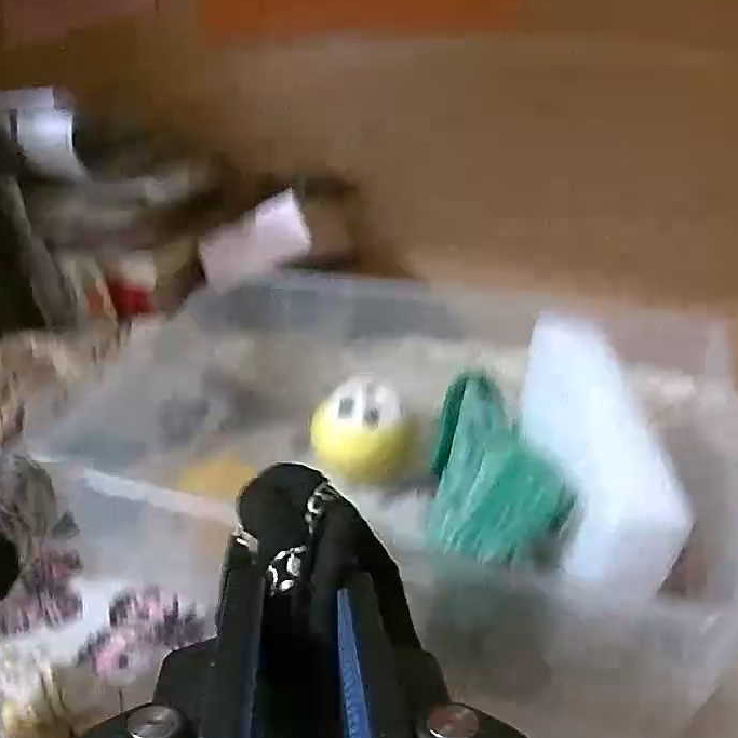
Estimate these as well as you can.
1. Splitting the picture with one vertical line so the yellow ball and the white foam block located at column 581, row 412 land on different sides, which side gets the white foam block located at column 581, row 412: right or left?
Right.
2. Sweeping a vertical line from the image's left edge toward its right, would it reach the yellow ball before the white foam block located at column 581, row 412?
Yes.
